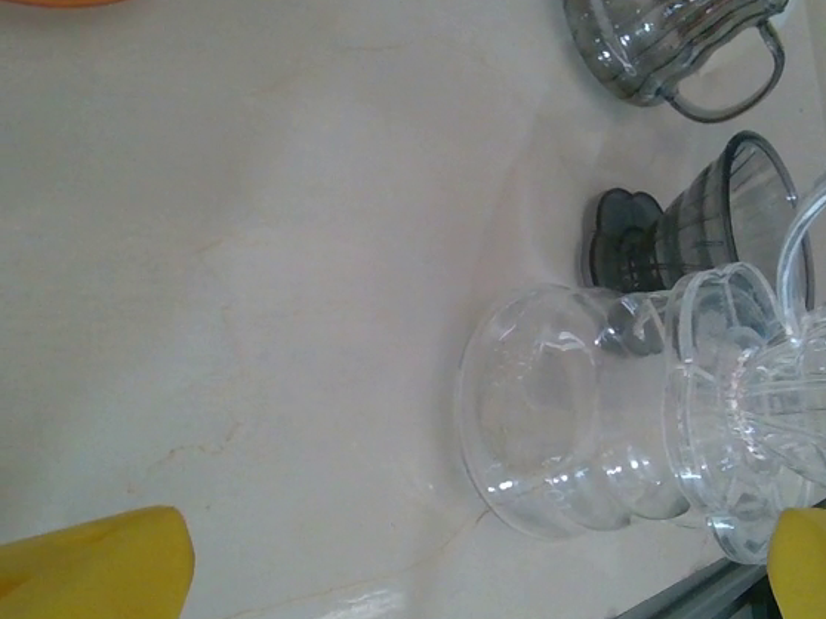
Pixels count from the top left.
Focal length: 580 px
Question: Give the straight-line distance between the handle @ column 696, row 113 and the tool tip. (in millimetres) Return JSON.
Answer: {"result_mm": 346}

